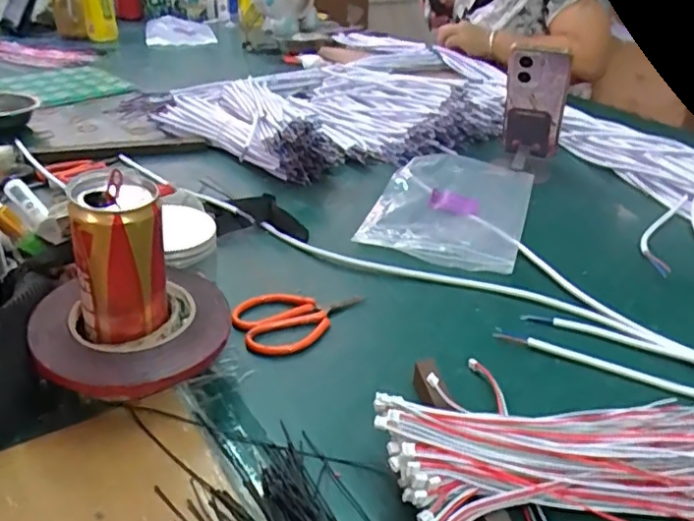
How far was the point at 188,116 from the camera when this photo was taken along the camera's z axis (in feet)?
3.131

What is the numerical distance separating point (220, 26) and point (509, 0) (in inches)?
34.18

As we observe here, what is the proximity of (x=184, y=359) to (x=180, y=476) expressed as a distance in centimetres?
7.3

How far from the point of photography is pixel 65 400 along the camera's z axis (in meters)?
0.415

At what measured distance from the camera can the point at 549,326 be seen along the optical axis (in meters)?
0.528

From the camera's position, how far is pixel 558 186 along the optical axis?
798 mm

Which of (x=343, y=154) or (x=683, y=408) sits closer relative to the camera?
(x=683, y=408)

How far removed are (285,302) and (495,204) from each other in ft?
1.027

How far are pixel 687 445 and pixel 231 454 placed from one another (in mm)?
293

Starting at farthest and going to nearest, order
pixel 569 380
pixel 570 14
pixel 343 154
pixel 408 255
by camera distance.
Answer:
pixel 570 14 > pixel 343 154 > pixel 408 255 > pixel 569 380

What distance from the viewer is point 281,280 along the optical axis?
581mm

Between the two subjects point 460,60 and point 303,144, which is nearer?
point 303,144

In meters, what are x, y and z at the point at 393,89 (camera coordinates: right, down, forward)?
(0.078, -0.283, 1.002)

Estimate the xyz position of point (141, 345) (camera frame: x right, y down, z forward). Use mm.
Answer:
(-140, 58, 410)

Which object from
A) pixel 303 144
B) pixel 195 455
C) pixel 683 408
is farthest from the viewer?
pixel 303 144

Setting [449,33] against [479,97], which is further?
[449,33]

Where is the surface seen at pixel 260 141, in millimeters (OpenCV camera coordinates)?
(-111, -154, 777)

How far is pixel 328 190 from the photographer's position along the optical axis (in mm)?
788

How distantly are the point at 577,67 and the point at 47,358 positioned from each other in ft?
3.977

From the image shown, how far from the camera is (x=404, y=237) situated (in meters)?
0.647

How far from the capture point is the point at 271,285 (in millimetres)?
569

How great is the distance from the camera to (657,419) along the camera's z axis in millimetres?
407

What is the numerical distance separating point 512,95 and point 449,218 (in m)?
0.243
